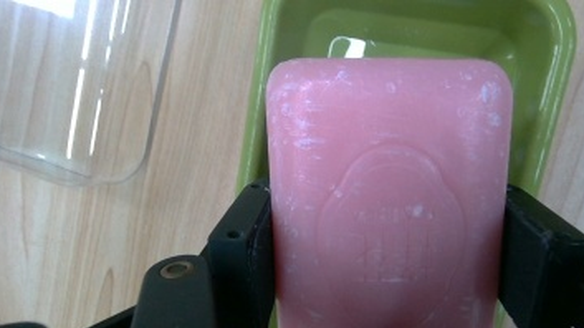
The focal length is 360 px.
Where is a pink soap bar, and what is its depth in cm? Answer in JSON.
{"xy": [389, 128], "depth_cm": 6.5}
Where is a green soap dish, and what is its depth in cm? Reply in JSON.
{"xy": [515, 33], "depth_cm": 10.8}
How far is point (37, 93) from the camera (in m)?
0.168
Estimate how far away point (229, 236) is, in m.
0.067
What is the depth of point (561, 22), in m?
0.098
